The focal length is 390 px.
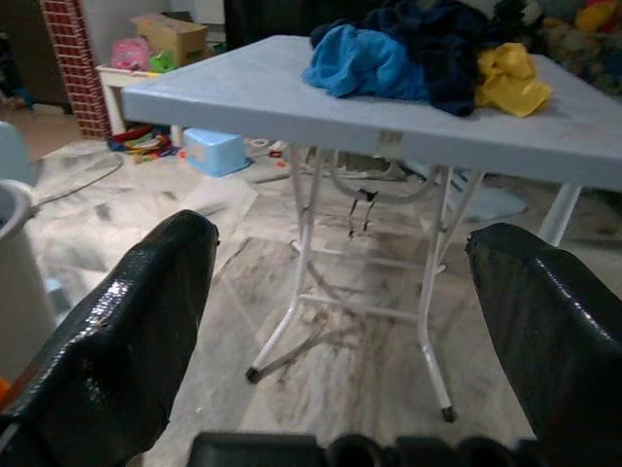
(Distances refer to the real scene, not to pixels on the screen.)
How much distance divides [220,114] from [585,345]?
21.42 inches

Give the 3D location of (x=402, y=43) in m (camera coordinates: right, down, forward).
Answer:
(0.138, -0.274, 0.586)

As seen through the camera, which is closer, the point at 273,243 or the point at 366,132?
the point at 366,132

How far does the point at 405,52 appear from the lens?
0.58 metres

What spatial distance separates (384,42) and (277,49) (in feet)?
1.27

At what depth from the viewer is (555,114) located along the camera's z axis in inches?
23.81

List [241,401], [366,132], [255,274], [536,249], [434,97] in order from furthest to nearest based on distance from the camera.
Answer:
[255,274] > [241,401] > [434,97] > [366,132] > [536,249]

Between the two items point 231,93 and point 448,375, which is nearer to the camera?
point 231,93

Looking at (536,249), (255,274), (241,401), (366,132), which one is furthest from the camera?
(255,274)

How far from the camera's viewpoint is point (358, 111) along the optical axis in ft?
1.79

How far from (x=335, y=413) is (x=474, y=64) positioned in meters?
0.81

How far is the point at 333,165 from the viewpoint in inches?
41.44

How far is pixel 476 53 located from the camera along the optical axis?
588 mm

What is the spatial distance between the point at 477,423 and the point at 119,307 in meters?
1.08

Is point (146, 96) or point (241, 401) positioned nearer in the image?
point (146, 96)

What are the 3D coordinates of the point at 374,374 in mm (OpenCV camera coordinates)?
(172, 391, 1046)

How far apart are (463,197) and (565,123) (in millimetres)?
287

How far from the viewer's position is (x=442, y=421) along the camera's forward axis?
941mm

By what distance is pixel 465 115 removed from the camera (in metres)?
0.56

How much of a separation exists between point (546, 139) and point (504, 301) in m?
0.51

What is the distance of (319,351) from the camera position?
1101 mm

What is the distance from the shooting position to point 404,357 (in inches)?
43.08

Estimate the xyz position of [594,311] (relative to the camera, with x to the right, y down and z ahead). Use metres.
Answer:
(0.046, 0.014, 0.064)
